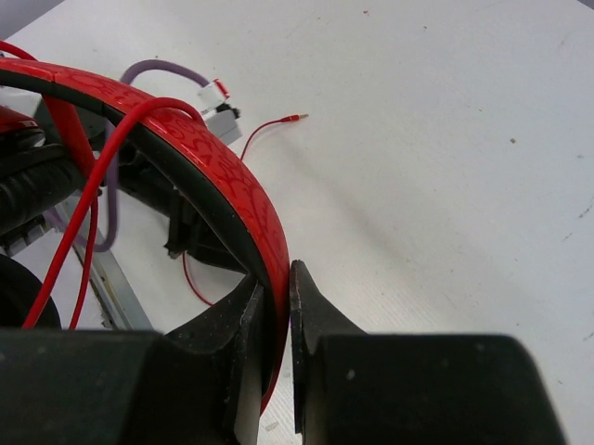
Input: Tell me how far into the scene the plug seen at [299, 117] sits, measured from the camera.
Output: Its depth is about 49.5 cm.
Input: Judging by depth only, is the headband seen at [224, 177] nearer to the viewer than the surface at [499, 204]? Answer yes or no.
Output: Yes
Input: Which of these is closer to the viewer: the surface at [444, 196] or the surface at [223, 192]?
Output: It's the surface at [223, 192].
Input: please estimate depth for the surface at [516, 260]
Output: 39.2 cm from the camera.
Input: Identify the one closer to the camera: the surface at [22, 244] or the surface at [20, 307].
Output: That would be the surface at [20, 307].
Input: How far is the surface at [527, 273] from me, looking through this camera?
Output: It's about 38.6 cm away.
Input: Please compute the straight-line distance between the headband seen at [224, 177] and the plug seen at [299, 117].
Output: It's about 41.5 cm.
